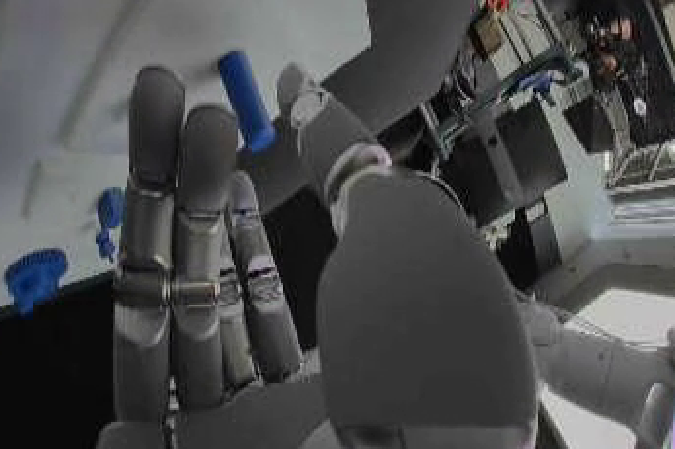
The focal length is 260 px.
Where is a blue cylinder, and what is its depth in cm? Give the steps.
Position in the image: (256, 129)
Opposite edges: (229, 54), (264, 149)
Size in pixels = √((264 - 229)² + (149 - 54)²) = 101 px
Physical size ≈ 4.6 cm
Depth = focal length × physical size / size in pixels = 260 × 4.6 / 101 = 11.8 cm
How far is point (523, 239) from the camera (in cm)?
243.9
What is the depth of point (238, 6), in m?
0.10
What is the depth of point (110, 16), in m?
0.07
